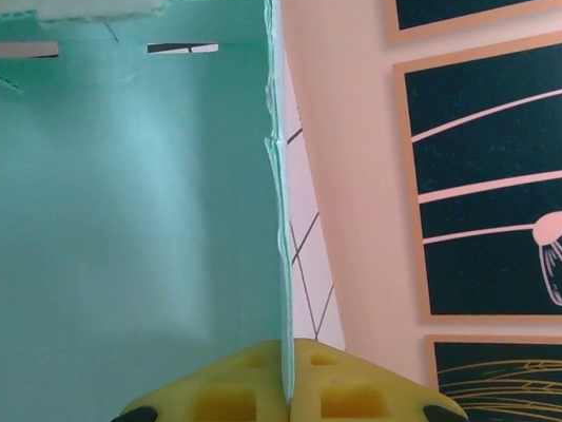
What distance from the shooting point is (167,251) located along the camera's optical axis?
0.107 m

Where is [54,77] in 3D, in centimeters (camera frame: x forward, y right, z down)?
(10.3, -5.7, -3.4)

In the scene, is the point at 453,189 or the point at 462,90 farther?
the point at 453,189

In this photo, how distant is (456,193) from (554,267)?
0.141 metres

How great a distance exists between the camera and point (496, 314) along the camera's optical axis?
517mm

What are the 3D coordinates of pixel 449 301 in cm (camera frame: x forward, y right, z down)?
(52.8, 21.3, 11.4)

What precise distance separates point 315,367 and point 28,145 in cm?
8.6

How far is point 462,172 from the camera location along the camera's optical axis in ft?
1.516

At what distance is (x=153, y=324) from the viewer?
0.105 meters

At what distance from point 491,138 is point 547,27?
4.40 inches

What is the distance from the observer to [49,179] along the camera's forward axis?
0.335ft

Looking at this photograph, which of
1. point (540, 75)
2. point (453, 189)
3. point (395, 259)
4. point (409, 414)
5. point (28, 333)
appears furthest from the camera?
point (395, 259)

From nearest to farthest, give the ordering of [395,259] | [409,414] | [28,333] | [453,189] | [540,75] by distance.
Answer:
[409,414] → [28,333] → [540,75] → [453,189] → [395,259]

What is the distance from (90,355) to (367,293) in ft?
1.600

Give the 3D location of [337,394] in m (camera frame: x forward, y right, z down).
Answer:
(0.071, 0.010, 0.031)

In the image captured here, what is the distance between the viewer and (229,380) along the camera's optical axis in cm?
7.2

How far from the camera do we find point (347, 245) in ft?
1.753

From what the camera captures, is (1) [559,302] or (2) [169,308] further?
(1) [559,302]

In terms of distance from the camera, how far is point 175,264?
107 mm

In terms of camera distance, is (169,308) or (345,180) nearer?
(169,308)

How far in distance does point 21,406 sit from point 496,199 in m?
0.478

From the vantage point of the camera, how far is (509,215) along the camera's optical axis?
0.466 m

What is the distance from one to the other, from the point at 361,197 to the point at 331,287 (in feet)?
0.380
